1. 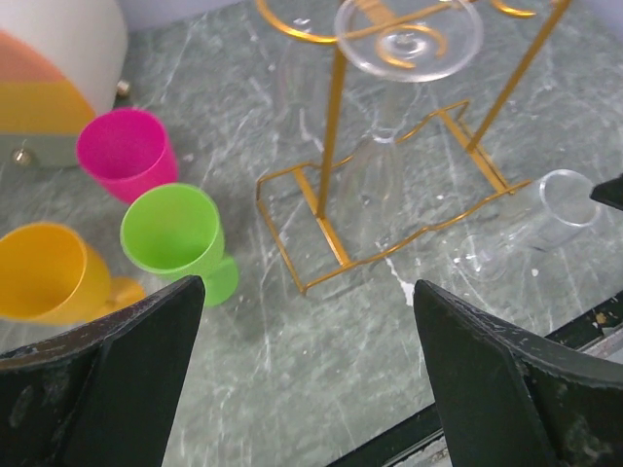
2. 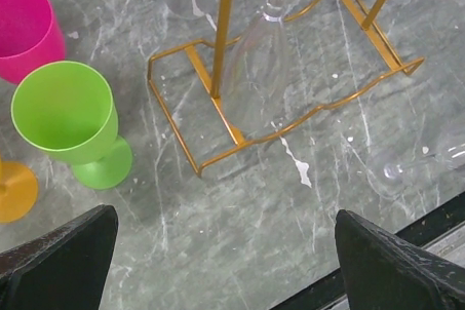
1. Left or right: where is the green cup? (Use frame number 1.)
left
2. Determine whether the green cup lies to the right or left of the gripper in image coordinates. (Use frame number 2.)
left
